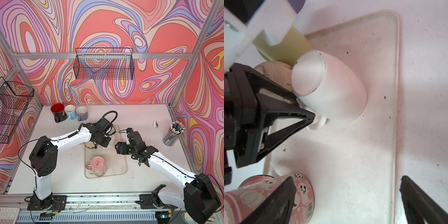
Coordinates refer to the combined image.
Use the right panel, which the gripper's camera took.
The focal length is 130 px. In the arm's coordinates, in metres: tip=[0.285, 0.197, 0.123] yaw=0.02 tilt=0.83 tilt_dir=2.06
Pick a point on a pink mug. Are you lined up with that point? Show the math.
Pink mug: at (240, 196)
Spot straight below the gripper: (375, 164)
Gap right in the picture ≈ -0.139 m
Gap up in the picture ≈ -0.029 m
Picture right, in the arm's axes = (cos(yaw), sin(yaw)) = (cos(0.02), sin(0.02)) = (1.000, 0.020)
Picture up, in the arm's axes = (-sin(yaw), cos(yaw)) = (-0.020, 1.000)
Move = gap right × picture right + gap up × picture up = -0.139 × (1.000, 0.020) + (-0.029) × (-0.020, 1.000) = (-0.138, -0.032) m
New position = tip + move = (0.285, 0.197) + (-0.138, -0.032) = (0.147, 0.165) m
Distance to move = √((-0.138)² + (-0.032)²) = 0.142 m
Lined up (within 0.02 m)? 0.142 ≥ 0.02, so no
